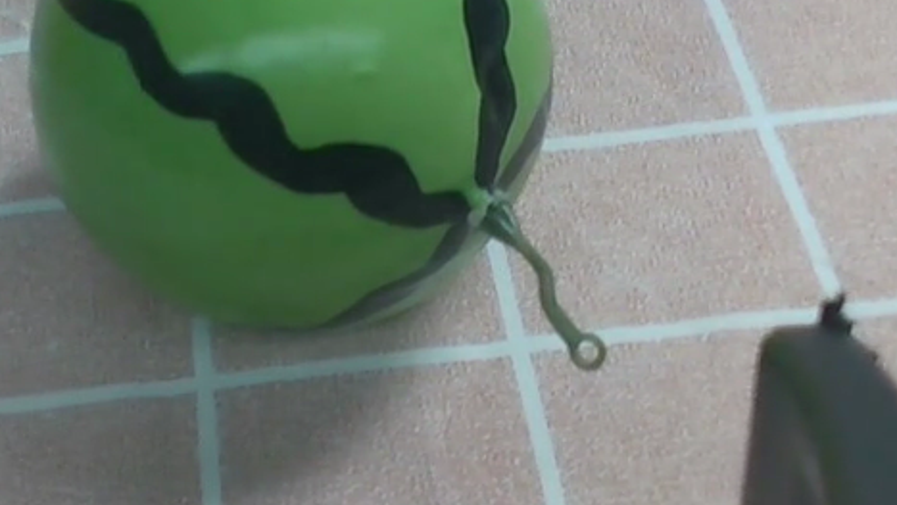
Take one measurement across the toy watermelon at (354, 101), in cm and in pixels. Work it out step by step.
True span ≈ 7.2 cm
Edge pixels: (46, 153), (552, 68)
Apparent span = sqrt((552 - 46)^2 + (153 - 68)^2) = 513 px
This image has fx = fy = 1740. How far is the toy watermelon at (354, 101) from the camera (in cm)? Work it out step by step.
Distance from the camera = focal length * true span / apparent span = 1740 * 7.2 / 513 = 24.4 cm
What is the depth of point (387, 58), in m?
0.23
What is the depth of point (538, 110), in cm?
24.4
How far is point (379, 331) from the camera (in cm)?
26.9
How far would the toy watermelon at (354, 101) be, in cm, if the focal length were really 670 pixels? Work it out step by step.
Distance from the camera = focal length * true span / apparent span = 670 * 7.2 / 513 = 9.4 cm
